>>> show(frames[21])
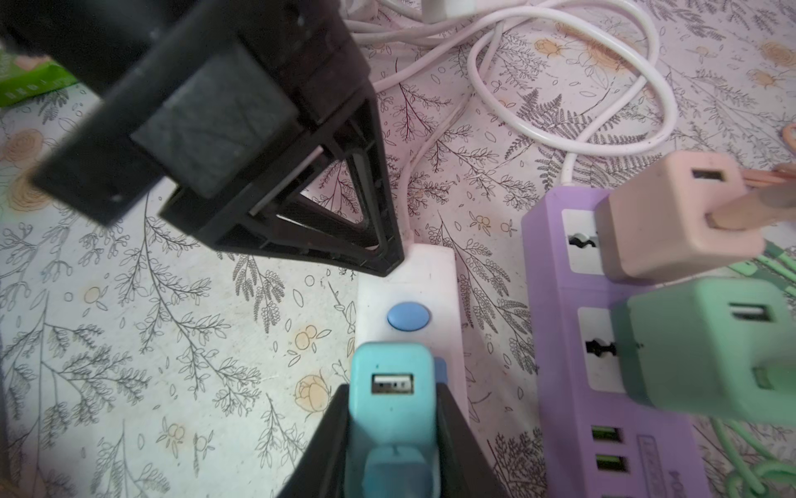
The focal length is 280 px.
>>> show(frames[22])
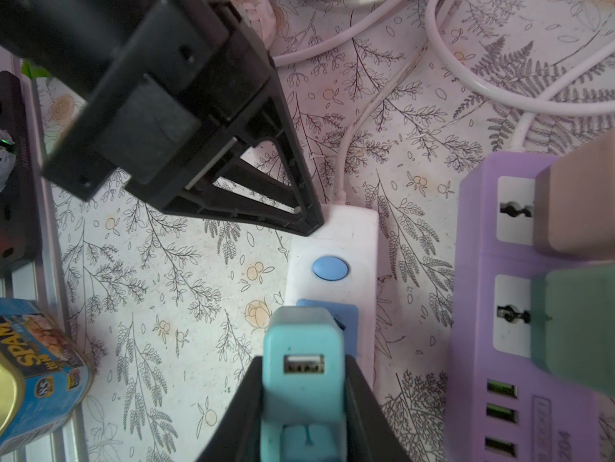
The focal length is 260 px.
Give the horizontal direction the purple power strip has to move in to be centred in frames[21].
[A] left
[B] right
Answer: A
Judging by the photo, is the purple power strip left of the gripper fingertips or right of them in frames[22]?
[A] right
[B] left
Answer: A
